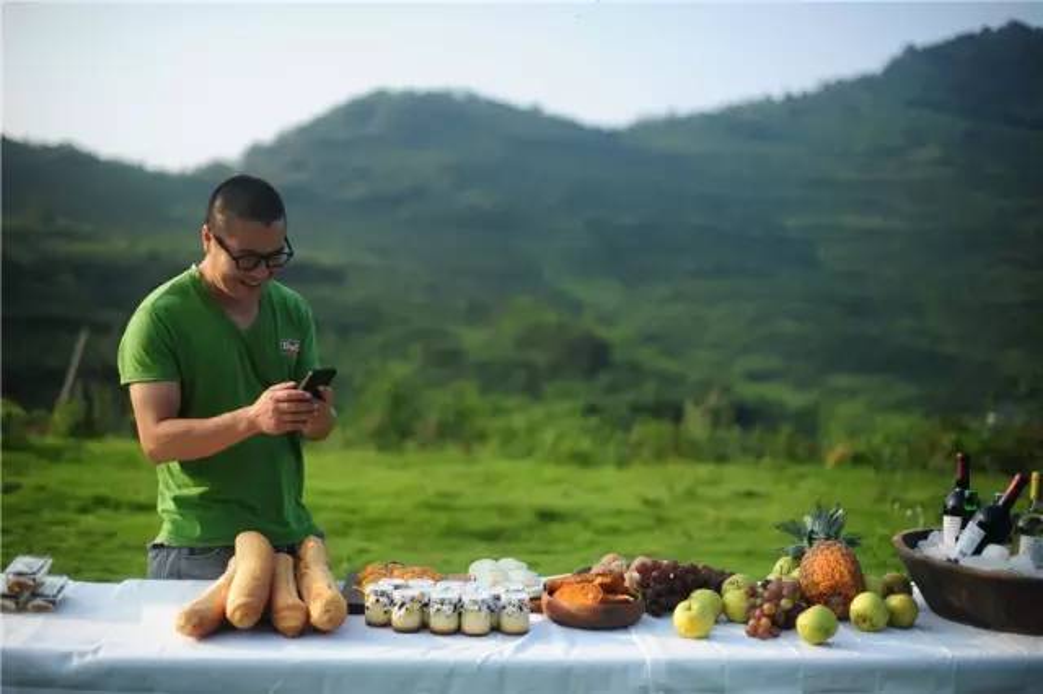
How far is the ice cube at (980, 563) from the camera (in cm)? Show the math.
Edge pixels: (958, 561), (1009, 566)
Real span ≈ 12.0 cm
Span in the image = √((1009 − 958)² + (566 − 561)²) = 51 px
Focal length ≈ 1260 px
Depth = focal length × real span / span in the image = 1260 × 12.0 / 51 = 296.5 cm
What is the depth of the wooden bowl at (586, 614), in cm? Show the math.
Edge pixels: (542, 611), (642, 615)
Real span ≈ 22.6 cm
Span in the image = √((642 − 542)² + (615 − 611)²) = 100 px
Depth = focal length × real span / span in the image = 1260 × 22.6 / 100 = 284.8 cm
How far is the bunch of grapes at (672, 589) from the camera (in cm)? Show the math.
Edge pixels: (629, 565), (731, 575)
Real span ≈ 24.6 cm
Span in the image = √((731 − 629)² + (575 − 565)²) = 102 px
Depth = focal length × real span / span in the image = 1260 × 24.6 / 102 = 303.9 cm
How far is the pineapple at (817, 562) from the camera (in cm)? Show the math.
Edge pixels: (809, 511), (846, 617)
Real span ≈ 27.0 cm
Span in the image = √((846 − 809)² + (617 − 511)²) = 112 px
Depth = focal length × real span / span in the image = 1260 × 27.0 / 112 = 303.8 cm
